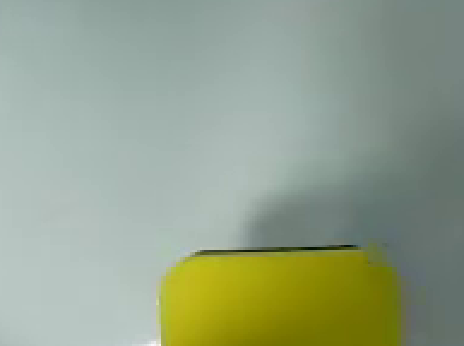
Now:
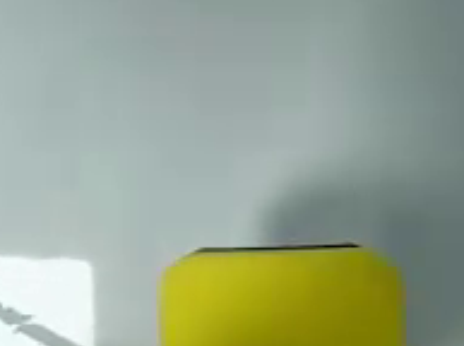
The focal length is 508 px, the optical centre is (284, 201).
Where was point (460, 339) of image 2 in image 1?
out of view
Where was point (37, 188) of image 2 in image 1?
out of view
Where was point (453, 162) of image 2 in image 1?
out of view
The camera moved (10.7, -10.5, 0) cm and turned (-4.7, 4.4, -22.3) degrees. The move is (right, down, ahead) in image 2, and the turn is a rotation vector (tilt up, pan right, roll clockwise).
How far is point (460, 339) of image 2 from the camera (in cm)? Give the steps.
Match in image 1: out of view, so can't triangulate
Estimated depth: about 17.2 cm
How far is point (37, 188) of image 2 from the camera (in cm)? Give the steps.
Match in image 1: out of view, so can't triangulate
Estimated depth: about 16.2 cm
